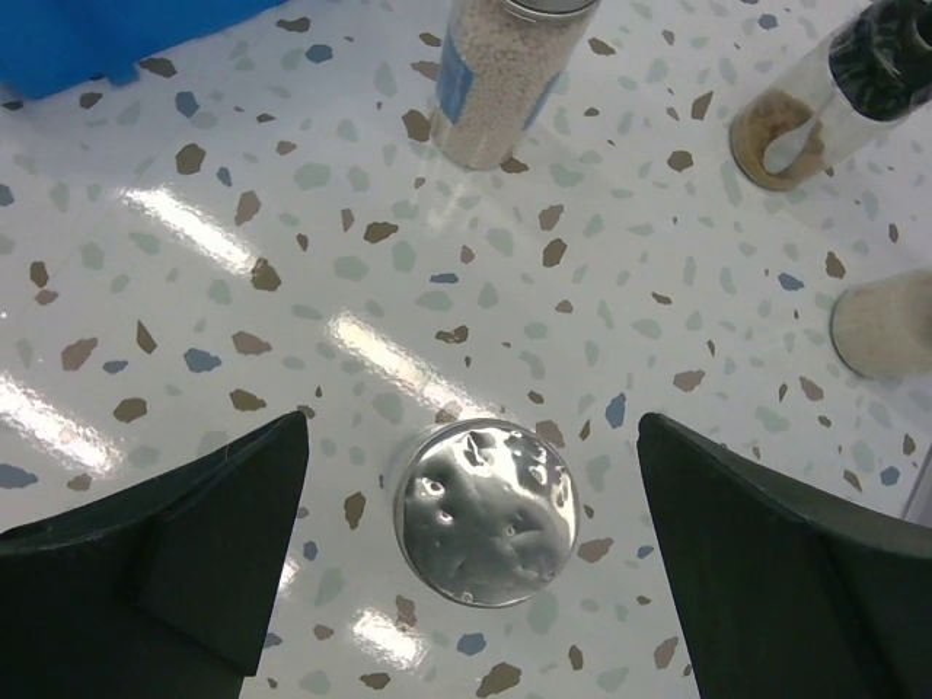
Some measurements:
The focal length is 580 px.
**Question:** Looking at the picture, what's the actual width of the silver lid seen at (487, 503), in mm? Use a full sentence.
**Answer:** The silver lid seen at (487, 503) is approximately 57 millimetres in width.

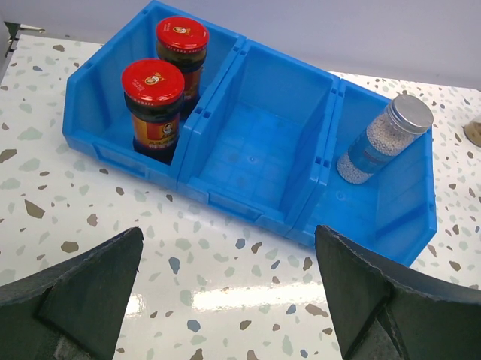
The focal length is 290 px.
**Question:** Looking at the picture, what's the actual width of the silver-capped jar seen at (406, 118), in mm? Use a full sentence.
**Answer:** The silver-capped jar seen at (406, 118) is approximately 56 millimetres in width.

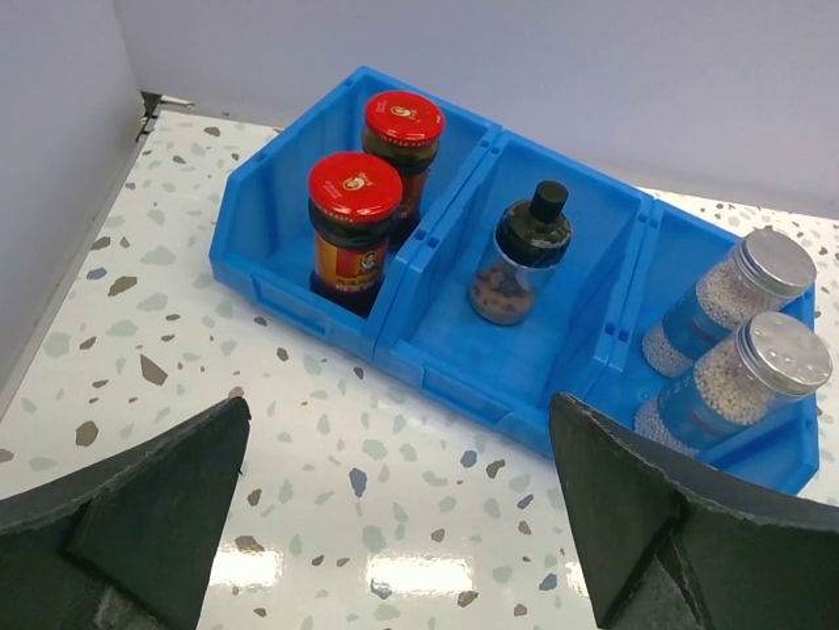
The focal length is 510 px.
**Question:** Looking at the picture, what's the actual width of the small dark black-capped bottle seen at (528, 243), in mm? Use a full sentence.
**Answer:** The small dark black-capped bottle seen at (528, 243) is approximately 58 millimetres in width.

